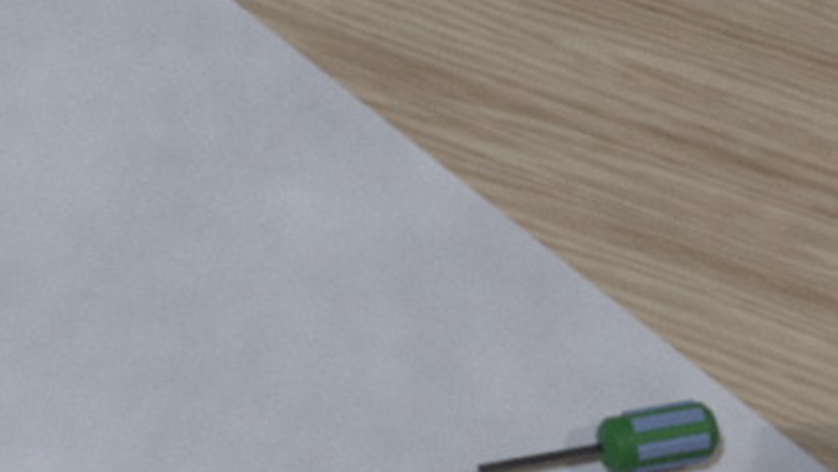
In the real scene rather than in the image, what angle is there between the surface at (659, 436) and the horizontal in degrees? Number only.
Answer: 7
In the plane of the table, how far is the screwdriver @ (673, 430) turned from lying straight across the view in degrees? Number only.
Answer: 12
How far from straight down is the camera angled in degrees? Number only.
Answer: 23
